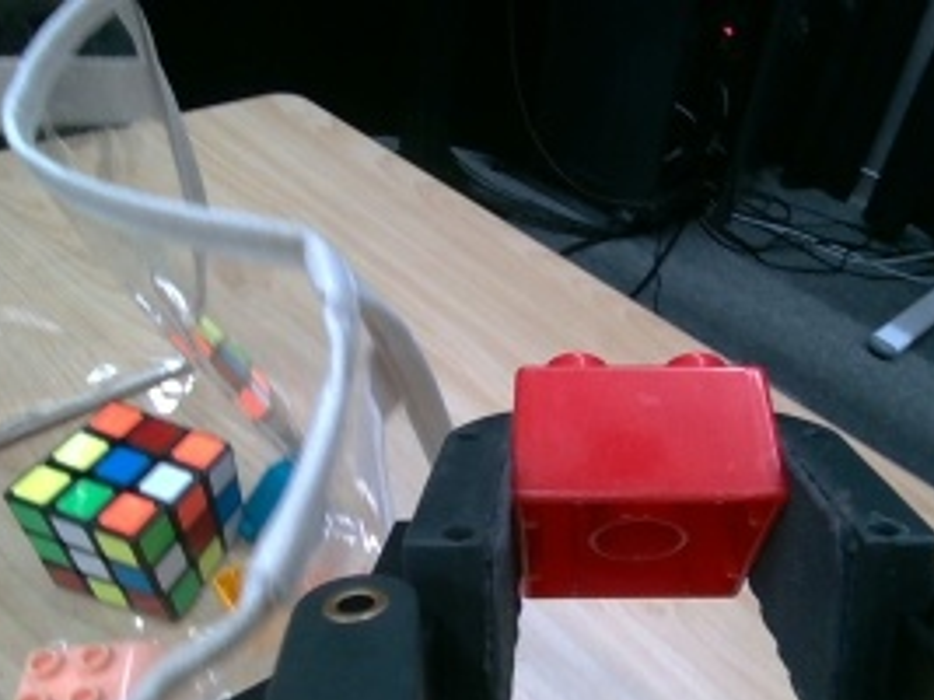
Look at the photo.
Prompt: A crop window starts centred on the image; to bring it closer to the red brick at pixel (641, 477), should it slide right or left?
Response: right

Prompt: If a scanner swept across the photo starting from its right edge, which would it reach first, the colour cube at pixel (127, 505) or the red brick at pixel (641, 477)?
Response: the red brick

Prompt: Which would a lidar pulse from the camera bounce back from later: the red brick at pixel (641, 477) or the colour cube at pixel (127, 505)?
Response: the colour cube

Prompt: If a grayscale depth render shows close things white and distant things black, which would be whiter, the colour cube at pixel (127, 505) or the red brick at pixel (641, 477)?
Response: the red brick

